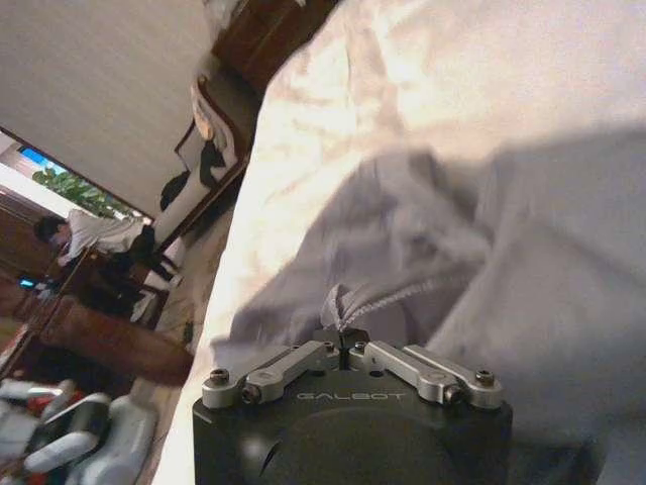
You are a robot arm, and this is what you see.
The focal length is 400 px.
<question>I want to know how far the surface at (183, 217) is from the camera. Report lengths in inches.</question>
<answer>around 138.2 in</answer>
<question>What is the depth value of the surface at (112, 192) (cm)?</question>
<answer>around 428.3 cm</answer>
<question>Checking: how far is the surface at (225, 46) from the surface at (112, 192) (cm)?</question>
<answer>around 232.2 cm</answer>
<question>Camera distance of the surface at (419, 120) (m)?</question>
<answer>around 0.523 m</answer>
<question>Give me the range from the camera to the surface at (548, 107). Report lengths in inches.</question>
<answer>around 14.3 in</answer>
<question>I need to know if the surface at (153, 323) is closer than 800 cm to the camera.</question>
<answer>yes</answer>
